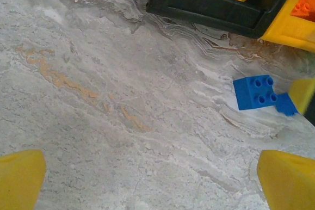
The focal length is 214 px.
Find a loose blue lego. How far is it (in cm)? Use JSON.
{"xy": [255, 92], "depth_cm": 20.6}
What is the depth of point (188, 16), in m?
0.18
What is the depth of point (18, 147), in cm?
14.9
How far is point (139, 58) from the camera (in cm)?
19.4
